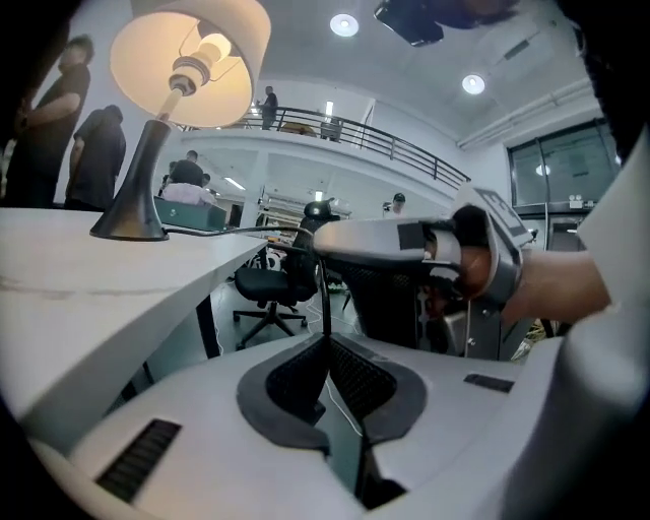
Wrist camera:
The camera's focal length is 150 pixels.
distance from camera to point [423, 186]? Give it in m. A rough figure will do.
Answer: Approximately 2.92 m
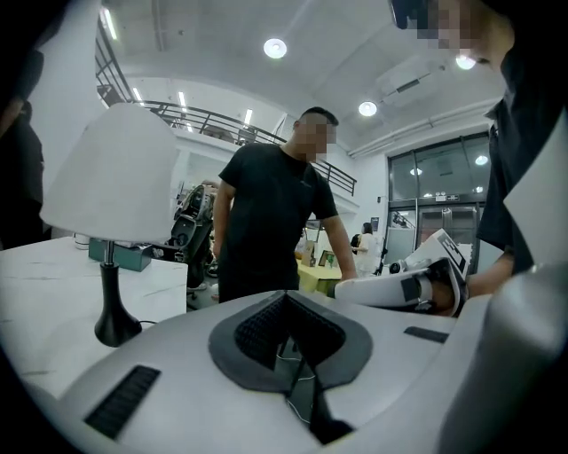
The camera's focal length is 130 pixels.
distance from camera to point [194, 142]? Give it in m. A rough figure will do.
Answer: Approximately 2.33 m
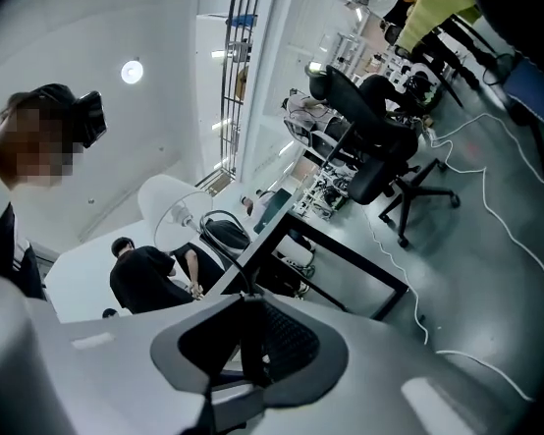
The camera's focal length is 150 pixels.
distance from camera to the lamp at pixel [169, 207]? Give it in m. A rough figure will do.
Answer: Approximately 0.29 m
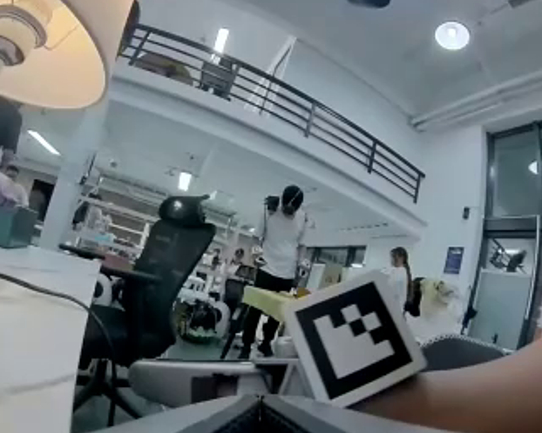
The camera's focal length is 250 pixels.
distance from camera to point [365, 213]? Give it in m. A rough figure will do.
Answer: Approximately 4.31 m
